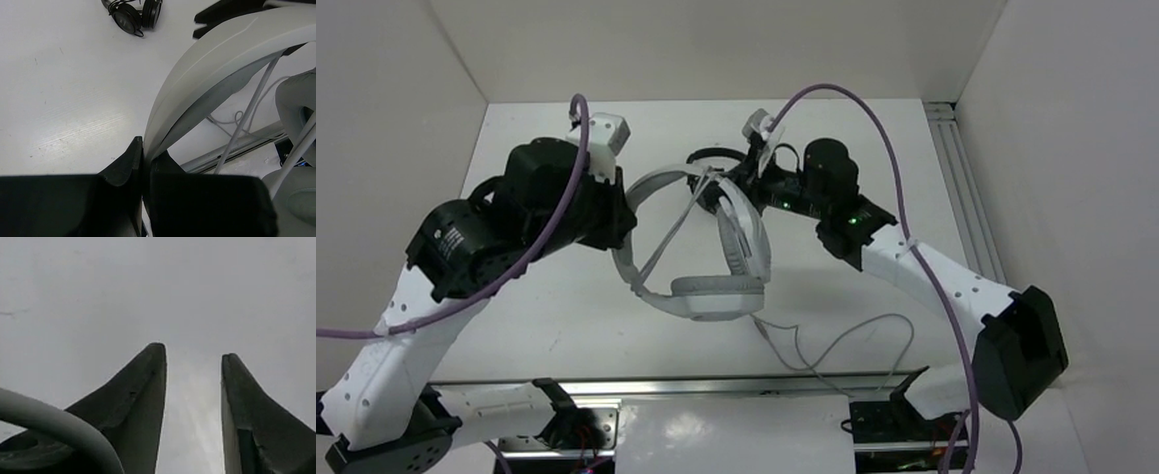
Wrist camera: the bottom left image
quick check: the point at column 60, row 262 or the point at column 304, row 358 closer to cam? -> the point at column 304, row 358
quick check: the point at column 299, row 299 or the point at column 2, row 402 closer to cam? -> the point at column 2, row 402
quick check: the point at column 123, row 414 or the point at column 136, row 316 closer to cam? -> the point at column 123, row 414
Does the point at column 253, row 279 lie beyond 0.21 m of the camera? -> yep
Estimate how far the point at column 299, row 299 lies from the point at column 60, row 262 in the physical scene. Answer in meters. A rough figure will do. -> 0.28 m
Between the point at column 123, row 414 and the point at column 304, row 358, what's the distance (meters)? A rough figure will do. -> 0.38 m
